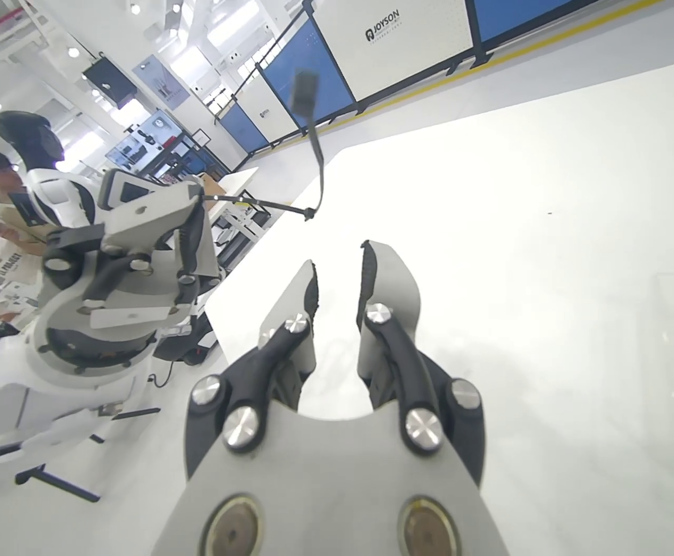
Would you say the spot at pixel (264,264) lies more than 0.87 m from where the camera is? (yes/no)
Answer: No.
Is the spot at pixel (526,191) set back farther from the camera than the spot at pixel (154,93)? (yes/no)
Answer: No.
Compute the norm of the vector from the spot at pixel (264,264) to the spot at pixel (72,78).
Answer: ~5.69 m.
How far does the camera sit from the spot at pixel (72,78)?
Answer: ~3.49 m.
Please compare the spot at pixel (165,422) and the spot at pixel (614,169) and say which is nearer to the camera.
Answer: The spot at pixel (614,169).
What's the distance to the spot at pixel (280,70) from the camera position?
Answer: ~2.91 m.
